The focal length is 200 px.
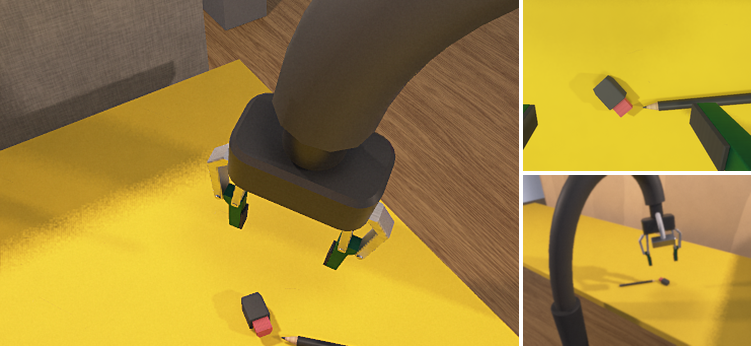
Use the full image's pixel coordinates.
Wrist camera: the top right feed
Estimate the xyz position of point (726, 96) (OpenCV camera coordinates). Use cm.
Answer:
(8.2, 1.0, 19.7)

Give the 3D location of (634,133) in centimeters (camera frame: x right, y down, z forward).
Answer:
(-0.4, 5.1, 22.0)

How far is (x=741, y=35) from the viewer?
0.620 ft

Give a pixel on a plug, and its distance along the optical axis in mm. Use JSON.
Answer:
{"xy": [613, 96], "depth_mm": 193}

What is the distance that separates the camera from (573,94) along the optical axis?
0.214m

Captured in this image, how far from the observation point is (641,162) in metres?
0.228

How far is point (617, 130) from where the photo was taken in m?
0.221

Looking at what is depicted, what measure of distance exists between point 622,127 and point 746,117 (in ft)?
0.402

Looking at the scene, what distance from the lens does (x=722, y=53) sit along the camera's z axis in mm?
194

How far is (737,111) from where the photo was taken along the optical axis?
0.207 metres

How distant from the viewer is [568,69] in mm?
207

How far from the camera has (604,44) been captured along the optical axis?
0.651 ft

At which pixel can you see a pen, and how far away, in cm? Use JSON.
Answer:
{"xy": [725, 100], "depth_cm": 19.5}
